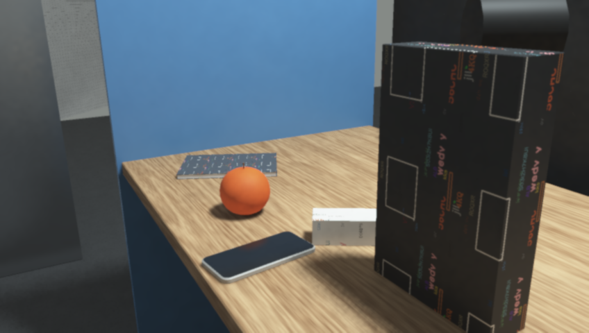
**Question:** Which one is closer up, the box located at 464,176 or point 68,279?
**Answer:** The box located at 464,176.

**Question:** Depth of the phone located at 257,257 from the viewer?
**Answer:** 68.0 centimeters.

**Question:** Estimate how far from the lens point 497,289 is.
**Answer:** 48.9 centimeters.

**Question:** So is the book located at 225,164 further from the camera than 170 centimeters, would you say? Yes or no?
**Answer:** No.

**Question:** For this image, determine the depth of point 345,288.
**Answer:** 61.7 centimeters.

